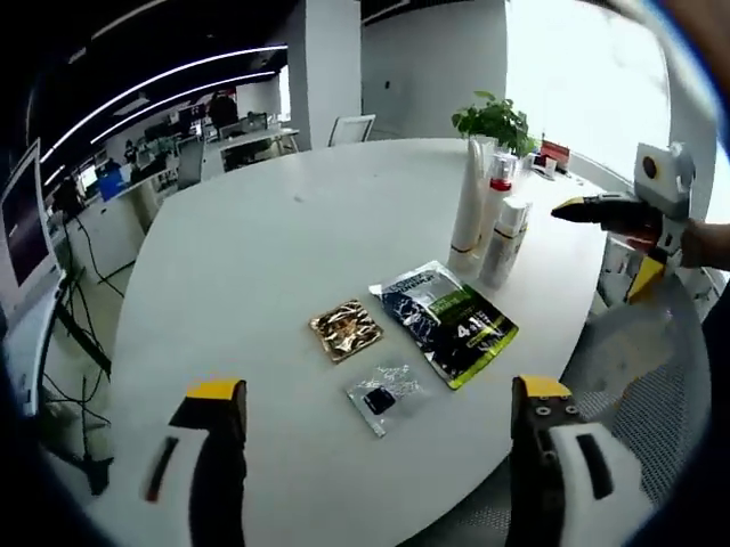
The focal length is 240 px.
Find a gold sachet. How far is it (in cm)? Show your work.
Location: (347, 328)
Opposite edges: (321, 343), (370, 315)
Apparent size = sqrt((370 - 321)^2 + (343 - 315)^2) = 56 px
Actual size: about 6.3 cm
Depth = focal length * actual size / apparent size = 240 * 6.3 / 56 = 27.0 cm
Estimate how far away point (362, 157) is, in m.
0.86
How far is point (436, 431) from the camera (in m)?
0.17
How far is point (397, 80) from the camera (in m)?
2.50
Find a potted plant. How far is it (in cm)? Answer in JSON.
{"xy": [495, 120], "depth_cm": 74.1}
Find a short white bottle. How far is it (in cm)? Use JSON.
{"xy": [504, 242], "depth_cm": 25.8}
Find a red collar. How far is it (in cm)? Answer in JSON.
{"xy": [499, 182], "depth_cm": 27.2}
